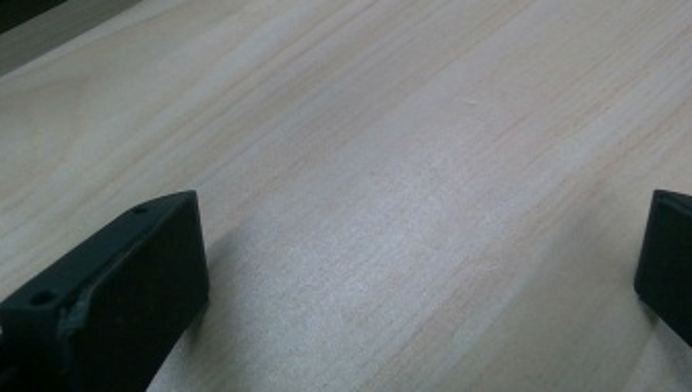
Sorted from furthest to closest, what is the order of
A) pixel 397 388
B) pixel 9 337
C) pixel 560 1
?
pixel 560 1
pixel 397 388
pixel 9 337

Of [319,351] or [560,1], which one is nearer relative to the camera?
[319,351]

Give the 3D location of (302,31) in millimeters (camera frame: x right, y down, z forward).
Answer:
(-14, -54, 147)

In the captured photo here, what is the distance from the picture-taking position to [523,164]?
12.1 cm

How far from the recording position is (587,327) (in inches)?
3.99

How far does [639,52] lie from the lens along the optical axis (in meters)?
0.14

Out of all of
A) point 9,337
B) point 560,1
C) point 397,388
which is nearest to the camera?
point 9,337

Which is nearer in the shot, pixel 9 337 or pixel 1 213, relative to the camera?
pixel 9 337

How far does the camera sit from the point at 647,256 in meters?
0.09

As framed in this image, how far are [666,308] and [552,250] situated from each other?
0.03 metres

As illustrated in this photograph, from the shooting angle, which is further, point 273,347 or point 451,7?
point 451,7

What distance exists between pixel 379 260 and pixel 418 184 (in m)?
0.02

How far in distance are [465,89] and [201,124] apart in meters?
0.08

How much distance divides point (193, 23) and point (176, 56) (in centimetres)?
1.5

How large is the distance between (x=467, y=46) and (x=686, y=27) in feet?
0.24

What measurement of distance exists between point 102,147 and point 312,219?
6.6 centimetres

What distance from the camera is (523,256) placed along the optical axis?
11.0cm

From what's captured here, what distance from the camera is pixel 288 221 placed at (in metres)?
0.12

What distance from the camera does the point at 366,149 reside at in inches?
5.01

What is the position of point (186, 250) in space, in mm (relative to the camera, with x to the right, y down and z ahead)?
(-28, 9, 80)

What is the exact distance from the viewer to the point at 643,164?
118 mm

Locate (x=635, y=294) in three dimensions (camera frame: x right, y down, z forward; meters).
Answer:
(0.059, 0.020, 0.088)

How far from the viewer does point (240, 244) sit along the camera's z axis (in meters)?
0.11
